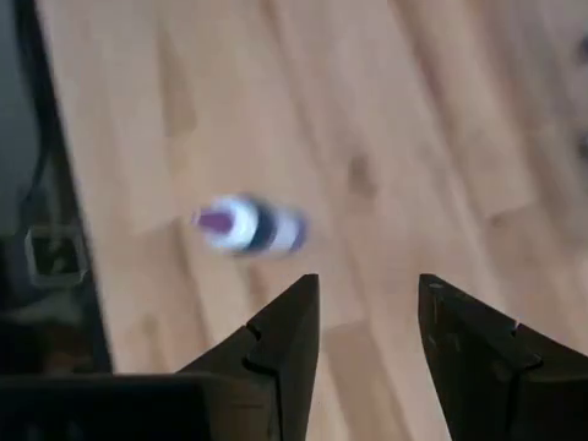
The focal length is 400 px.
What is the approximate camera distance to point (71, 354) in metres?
0.36

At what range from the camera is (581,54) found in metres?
0.25

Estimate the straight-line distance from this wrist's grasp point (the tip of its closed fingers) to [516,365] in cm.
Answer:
5.2

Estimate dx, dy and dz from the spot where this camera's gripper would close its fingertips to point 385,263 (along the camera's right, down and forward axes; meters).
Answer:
(0.045, 0.013, 0.176)

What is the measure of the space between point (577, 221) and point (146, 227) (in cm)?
33.0

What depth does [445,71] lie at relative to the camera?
0.28 metres

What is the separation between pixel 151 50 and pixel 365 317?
295 mm

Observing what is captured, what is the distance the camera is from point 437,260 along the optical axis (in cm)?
27.1

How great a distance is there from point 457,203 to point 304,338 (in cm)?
22.5

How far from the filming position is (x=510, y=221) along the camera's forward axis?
25.8 cm

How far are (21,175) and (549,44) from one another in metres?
0.46

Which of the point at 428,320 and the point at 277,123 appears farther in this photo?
the point at 277,123

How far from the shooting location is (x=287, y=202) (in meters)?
0.31

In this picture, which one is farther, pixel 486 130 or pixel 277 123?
pixel 277 123

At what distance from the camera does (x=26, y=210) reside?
0.37 metres

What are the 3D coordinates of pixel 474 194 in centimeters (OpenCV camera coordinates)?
(12.7, -1.9, 26.7)

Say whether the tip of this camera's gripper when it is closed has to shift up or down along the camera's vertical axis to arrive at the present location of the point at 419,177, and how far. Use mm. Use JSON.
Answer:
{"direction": "up", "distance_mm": 50}

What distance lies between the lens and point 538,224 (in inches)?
9.91

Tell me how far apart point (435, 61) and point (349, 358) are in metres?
0.23

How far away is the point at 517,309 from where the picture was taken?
0.25 metres

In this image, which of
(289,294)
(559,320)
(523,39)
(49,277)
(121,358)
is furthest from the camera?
(121,358)

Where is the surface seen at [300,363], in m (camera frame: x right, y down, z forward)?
(0.002, 0.028, 0.078)

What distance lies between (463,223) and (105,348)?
1.017 ft

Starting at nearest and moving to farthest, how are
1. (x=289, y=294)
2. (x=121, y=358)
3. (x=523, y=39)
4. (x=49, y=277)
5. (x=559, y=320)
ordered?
(x=289, y=294)
(x=559, y=320)
(x=523, y=39)
(x=49, y=277)
(x=121, y=358)

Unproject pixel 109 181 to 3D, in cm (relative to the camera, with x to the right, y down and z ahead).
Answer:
(-16.1, -3.4, 36.7)

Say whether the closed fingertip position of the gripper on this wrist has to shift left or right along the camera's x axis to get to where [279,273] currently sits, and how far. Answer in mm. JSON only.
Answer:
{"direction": "left", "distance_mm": 32}

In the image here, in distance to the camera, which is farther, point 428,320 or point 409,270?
point 409,270
